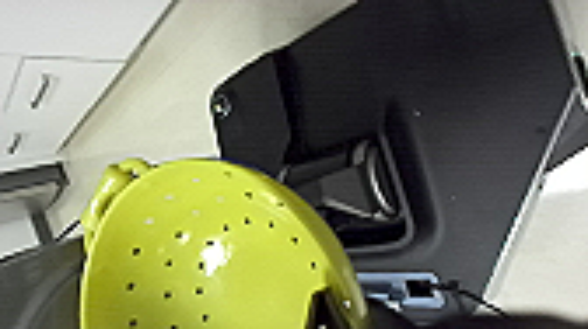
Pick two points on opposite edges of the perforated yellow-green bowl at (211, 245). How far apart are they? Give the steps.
Physical size ≈ 12.0 cm
Edge pixels: (89, 245), (341, 245)
Size in pixels = 341 − 89 = 252 px
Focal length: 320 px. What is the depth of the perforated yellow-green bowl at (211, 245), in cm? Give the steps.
Depth = focal length × physical size ÷ size in pixels = 320 × 12.0 ÷ 252 = 15.2 cm
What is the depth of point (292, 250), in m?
0.160
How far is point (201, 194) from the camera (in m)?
0.158
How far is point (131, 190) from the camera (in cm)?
14.6
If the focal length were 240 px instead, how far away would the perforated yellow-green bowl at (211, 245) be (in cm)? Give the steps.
Depth = focal length × physical size ÷ size in pixels = 240 × 12.0 ÷ 252 = 11.4 cm
